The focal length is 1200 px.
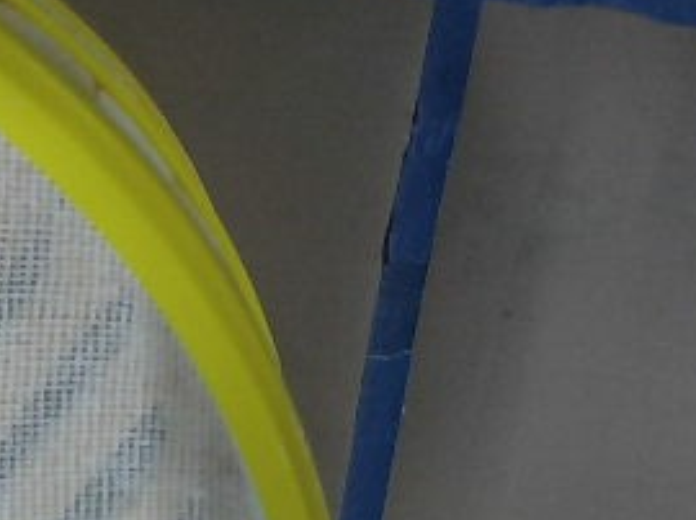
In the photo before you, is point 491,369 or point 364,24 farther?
point 491,369

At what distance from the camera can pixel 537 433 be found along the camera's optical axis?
11.04 inches

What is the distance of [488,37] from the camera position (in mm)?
252

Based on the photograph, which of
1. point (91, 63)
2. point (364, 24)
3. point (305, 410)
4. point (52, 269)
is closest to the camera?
point (52, 269)

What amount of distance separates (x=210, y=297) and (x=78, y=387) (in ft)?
0.14

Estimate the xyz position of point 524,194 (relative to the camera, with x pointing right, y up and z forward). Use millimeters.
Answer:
(38, 14, 263)

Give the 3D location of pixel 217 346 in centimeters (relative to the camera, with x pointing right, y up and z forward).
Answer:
(-1.4, -0.9, 12.9)

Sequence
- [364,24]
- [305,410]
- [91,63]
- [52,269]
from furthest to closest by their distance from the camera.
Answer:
[305,410] > [364,24] > [91,63] > [52,269]

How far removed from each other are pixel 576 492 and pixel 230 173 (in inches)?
4.45

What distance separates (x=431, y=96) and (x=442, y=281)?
0.135 feet

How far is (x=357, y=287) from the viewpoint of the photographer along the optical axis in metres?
0.26

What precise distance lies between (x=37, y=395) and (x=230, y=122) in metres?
0.10

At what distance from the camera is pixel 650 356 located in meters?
0.28

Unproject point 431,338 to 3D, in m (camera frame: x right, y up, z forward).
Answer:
(0.018, -0.017, 0.268)

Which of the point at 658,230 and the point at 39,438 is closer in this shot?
the point at 39,438

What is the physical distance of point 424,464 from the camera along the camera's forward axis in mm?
277

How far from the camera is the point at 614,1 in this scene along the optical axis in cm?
25.5

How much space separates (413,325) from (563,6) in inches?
2.94

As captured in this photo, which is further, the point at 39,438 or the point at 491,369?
the point at 491,369

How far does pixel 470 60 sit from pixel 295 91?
0.122 ft

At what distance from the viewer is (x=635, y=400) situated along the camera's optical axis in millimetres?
283

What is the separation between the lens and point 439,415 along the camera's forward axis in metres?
0.27

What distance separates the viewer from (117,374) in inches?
6.47
